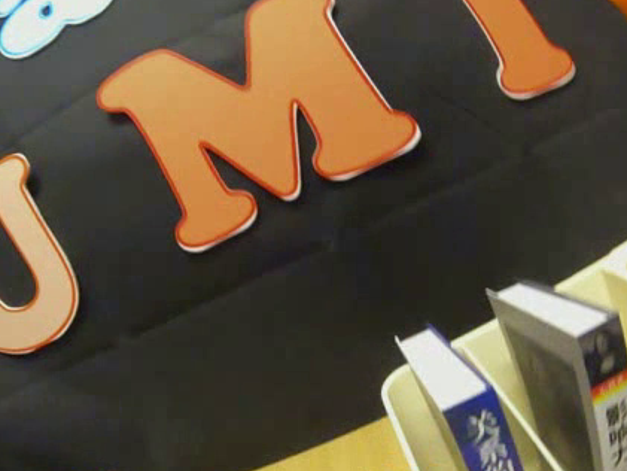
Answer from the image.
Need the closer of the point at [78, 379] and the grey book at [589, 407] to the camera. Reply in plain English.
The grey book at [589, 407] is nearer the lens.

Distance to the point at [566, 234] exceeds distance to the point at [592, 93] by how much? Roughly is fine. Reply in plain English.
The gap is 0.09 m.

What's the range from the camera to the blue book at [477, 444]? Roughly is fine. Reply in plain English.
I'd estimate 0.24 m.

Report the depth value at the point at [277, 216]. Roughly is fine. Reply in plain English.
It's roughly 0.65 m from the lens.

Where along the depth axis is the point at [349, 194], counting from the camera? Roughly is fine. Reply in plain English.
Maybe 0.65 m.

Guess how far the point at [166, 114] is from the lens. Roughly is fine. Reply in plain English.
I'd estimate 0.62 m.

Find the depth of the point at [343, 413]. Roughly is fine. Reply in plain English.
Close to 0.68 m.

dist the blue book at [477, 444] to the grey book at [589, 407]? Roughly is fine. Reply in plain English.
Around 0.08 m, point to point.

